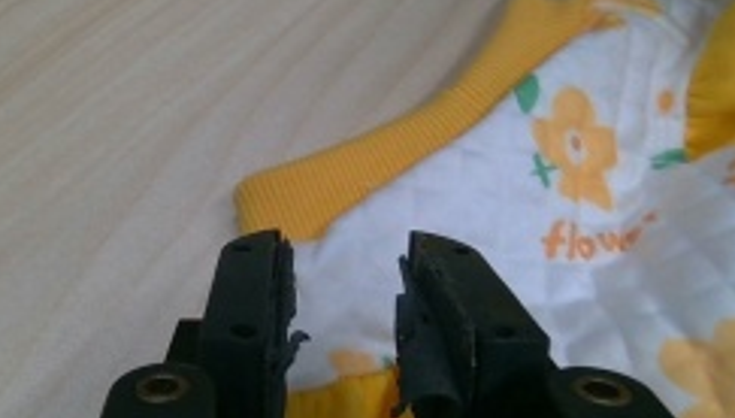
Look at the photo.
Distance of the point at <703, 262> relative to the point at <291, 122>? Answer in cm. Answer in JSON.
Answer:
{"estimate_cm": 10.2}
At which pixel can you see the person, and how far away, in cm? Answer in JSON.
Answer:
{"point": null, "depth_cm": null}
how far the point at <270, 34> from the garment near <709, 268>
Answer in cm. Answer in JSON.
Answer:
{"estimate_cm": 12.6}
